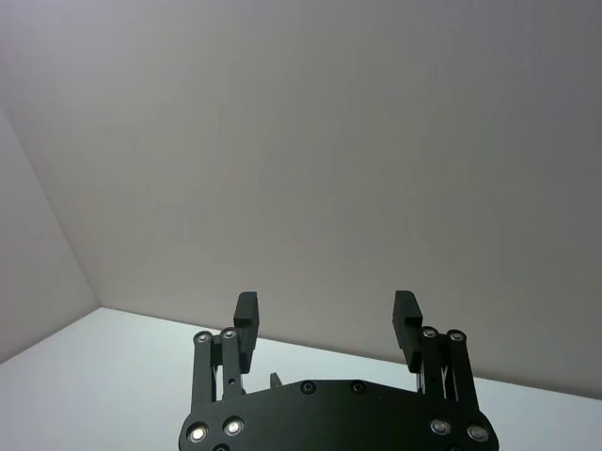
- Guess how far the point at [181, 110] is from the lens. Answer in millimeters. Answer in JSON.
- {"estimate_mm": 452}
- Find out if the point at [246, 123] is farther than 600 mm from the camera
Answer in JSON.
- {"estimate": false}
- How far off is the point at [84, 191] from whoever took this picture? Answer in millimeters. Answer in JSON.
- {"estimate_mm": 686}
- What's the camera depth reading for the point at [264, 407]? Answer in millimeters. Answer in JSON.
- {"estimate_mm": 114}
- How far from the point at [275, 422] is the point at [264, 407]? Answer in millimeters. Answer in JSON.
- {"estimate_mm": 7}
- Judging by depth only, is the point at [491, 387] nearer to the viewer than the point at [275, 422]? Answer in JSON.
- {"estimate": false}
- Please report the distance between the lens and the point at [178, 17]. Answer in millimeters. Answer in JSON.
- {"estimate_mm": 398}
